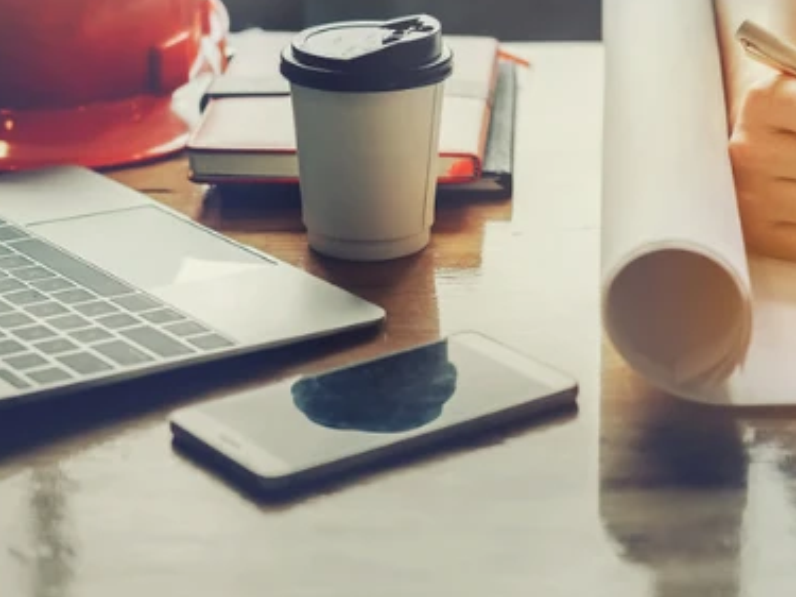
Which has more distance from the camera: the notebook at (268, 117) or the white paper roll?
the notebook
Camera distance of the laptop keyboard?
1012 millimetres
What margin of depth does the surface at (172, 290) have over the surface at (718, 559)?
199 millimetres
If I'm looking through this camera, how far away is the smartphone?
909 millimetres
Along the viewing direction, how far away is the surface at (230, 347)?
955 millimetres
